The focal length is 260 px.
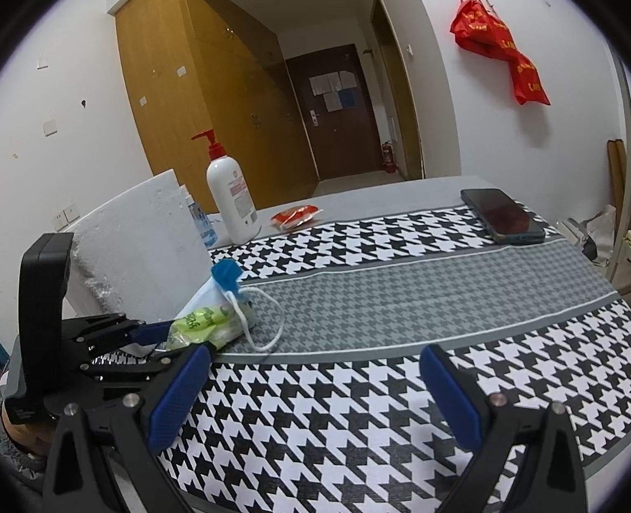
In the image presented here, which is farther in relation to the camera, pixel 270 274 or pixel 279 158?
pixel 279 158

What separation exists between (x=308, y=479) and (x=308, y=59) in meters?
4.088

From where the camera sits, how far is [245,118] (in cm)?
164.8

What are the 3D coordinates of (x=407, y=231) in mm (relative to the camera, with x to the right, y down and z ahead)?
(115, -32, 304)

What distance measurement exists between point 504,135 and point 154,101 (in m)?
2.035

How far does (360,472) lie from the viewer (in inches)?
3.79

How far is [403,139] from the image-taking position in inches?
95.09

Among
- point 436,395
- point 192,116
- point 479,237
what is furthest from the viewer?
point 192,116

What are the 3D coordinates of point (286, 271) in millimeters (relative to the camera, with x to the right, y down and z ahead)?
(-34, 18, 297)

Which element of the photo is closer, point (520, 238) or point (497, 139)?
point (520, 238)

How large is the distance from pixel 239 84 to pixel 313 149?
7.026ft

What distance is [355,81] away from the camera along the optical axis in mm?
2973

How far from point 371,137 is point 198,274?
3.698m

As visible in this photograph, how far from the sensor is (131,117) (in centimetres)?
118.7

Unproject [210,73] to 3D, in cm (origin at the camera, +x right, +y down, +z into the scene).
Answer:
(-65.4, -116.8, 118.9)

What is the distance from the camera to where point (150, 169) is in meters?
1.405

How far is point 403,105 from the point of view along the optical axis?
7.119ft

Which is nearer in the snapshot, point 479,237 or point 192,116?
point 479,237

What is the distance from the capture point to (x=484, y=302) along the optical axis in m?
0.172

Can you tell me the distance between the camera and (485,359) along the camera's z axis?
0.429 feet

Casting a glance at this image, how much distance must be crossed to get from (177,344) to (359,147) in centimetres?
381.8

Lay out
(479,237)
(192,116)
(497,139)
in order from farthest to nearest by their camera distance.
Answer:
(192,116) → (497,139) → (479,237)

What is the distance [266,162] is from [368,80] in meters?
2.316
